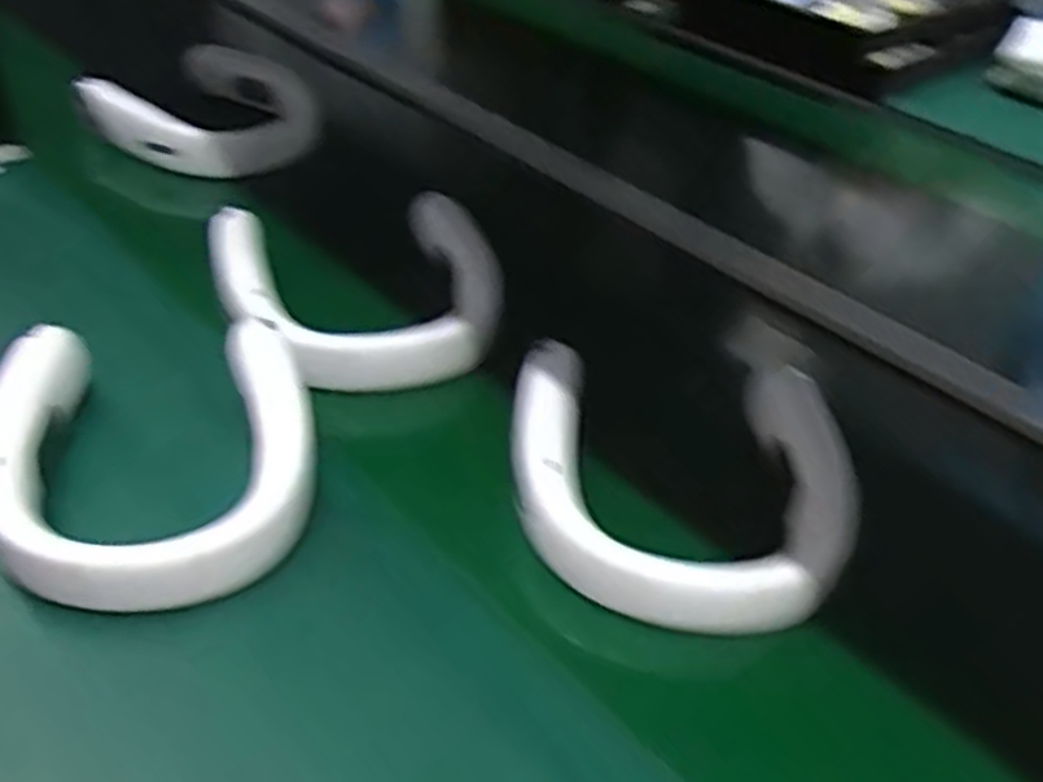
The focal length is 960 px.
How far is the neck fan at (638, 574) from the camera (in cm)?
57.6
